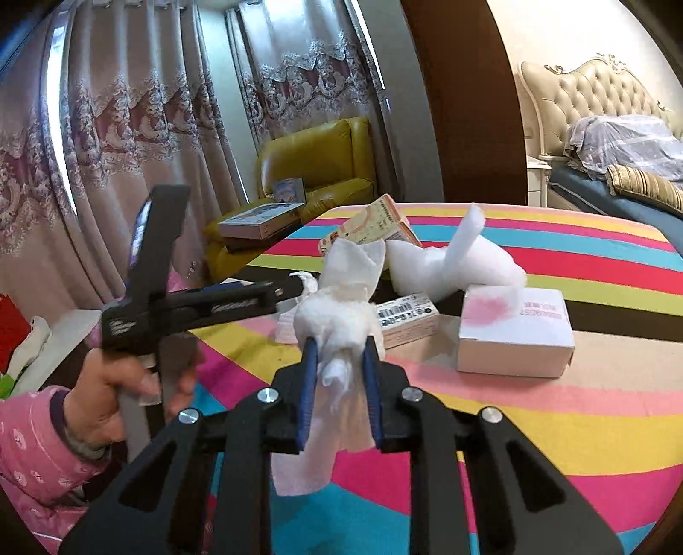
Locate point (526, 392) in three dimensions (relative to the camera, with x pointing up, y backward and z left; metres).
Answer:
(-0.078, -0.139, -0.130)

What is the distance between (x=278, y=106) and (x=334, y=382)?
214.2cm

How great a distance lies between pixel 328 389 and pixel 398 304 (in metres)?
0.136

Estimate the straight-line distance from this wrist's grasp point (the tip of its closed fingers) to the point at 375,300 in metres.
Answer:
0.157

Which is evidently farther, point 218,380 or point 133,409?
point 218,380

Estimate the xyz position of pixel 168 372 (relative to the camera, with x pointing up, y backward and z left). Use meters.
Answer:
(-0.066, -0.153, 0.124)

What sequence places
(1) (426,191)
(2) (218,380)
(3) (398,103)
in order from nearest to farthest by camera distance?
(2) (218,380) → (3) (398,103) → (1) (426,191)

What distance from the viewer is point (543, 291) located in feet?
0.546

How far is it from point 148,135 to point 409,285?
5.122ft

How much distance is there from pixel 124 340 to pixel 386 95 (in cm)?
162.3

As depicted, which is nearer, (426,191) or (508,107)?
(508,107)

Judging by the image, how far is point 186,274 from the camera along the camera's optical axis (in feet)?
4.474

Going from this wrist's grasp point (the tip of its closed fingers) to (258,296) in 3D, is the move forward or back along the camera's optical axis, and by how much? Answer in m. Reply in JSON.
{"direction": "forward", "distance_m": 0.042}

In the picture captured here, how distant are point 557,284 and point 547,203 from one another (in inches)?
65.44

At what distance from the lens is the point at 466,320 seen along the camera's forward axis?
17.3 centimetres

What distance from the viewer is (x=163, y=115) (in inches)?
40.02

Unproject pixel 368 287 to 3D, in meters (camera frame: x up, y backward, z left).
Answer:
(-0.003, -0.140, -0.014)

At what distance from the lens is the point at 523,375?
0.491 ft

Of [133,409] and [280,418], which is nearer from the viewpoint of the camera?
[280,418]

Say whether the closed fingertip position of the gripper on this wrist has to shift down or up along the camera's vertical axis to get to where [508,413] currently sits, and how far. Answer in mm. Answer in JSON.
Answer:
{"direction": "down", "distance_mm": 51}

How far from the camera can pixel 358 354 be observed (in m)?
0.108

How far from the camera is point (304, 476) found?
0.097 meters

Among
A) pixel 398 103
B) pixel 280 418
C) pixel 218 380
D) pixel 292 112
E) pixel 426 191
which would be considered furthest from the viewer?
pixel 292 112

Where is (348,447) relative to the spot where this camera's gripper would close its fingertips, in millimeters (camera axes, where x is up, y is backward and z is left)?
(-42, 21, -3)

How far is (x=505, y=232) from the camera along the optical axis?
0.334m

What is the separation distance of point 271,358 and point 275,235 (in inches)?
39.90

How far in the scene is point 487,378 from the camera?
163mm
